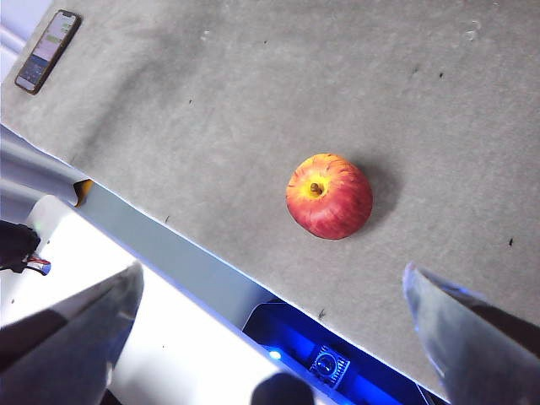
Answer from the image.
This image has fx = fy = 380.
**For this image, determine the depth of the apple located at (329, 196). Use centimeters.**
Maybe 30.0 centimeters.

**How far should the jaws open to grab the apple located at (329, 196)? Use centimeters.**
7.3 centimeters, roughly.

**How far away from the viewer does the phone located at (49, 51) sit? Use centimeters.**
I'd estimate 67.5 centimeters.

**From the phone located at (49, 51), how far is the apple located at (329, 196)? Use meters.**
roughly 0.637 meters

